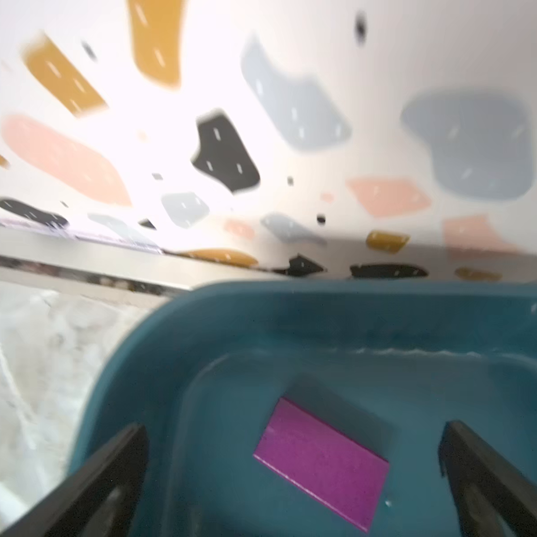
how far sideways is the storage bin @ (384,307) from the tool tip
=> right 3.8 cm
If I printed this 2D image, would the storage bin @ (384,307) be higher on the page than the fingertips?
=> yes
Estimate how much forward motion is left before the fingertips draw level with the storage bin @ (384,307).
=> about 5.1 cm
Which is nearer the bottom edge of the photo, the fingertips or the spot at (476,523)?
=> the spot at (476,523)
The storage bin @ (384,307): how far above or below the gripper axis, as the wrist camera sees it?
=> up 1.2 cm
